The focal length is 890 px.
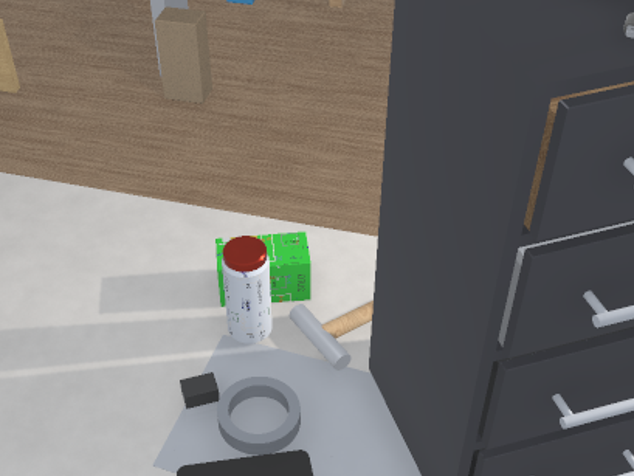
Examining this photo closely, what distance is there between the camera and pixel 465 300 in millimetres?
827

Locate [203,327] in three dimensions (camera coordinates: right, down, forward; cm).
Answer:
(-15.8, 12.6, 123.9)

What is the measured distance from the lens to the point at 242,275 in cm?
112.6

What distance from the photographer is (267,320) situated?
1.199 m

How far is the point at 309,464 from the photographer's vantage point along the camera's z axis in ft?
3.491

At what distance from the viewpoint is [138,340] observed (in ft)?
4.003

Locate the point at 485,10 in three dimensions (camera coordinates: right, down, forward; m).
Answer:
(0.129, -0.175, 0.712)

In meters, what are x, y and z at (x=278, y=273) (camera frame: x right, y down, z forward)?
(-0.054, 0.049, 1.238)

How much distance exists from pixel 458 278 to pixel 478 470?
0.775ft

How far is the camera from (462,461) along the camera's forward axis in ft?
3.058

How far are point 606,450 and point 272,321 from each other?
1.538 ft

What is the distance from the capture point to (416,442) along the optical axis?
105.8 cm

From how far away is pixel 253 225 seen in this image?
1.401 meters

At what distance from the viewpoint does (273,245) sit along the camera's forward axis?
4.124 feet
